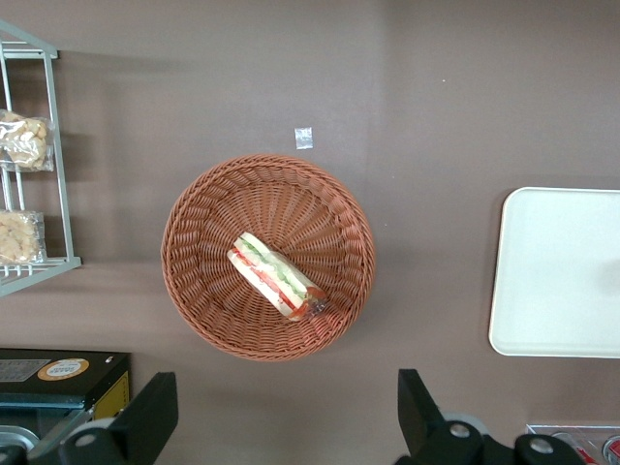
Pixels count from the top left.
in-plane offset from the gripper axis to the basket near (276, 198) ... Left 0.039 m / up 0.045 m.
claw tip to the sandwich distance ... 0.324 m.
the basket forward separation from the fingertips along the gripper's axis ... 0.399 m.
